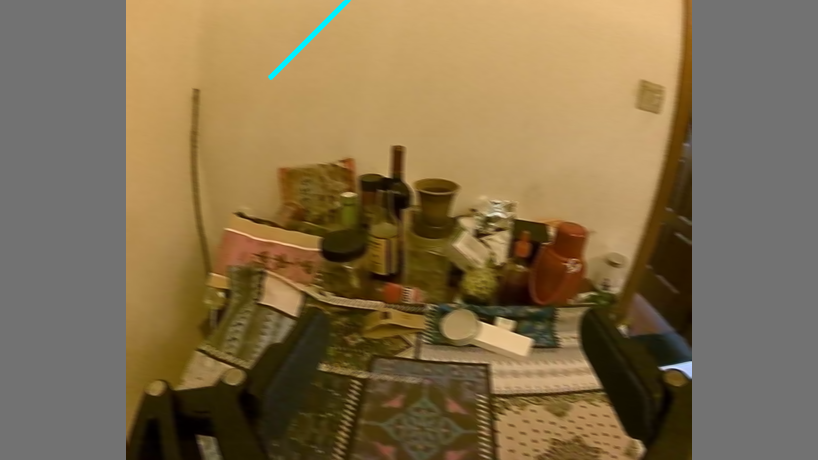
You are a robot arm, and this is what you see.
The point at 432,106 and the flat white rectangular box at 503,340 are 56.5 cm apart.
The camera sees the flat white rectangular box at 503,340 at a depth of 53.1 cm.
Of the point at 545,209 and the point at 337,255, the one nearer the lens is the point at 337,255.
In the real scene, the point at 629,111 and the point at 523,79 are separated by 32.3 cm, point to point.
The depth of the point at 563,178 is 78.8 cm.
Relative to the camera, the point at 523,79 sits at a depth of 68.8 cm.
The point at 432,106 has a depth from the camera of 75.1 cm.
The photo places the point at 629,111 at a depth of 67.3 cm.
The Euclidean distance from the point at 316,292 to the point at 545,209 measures 63.8 cm.
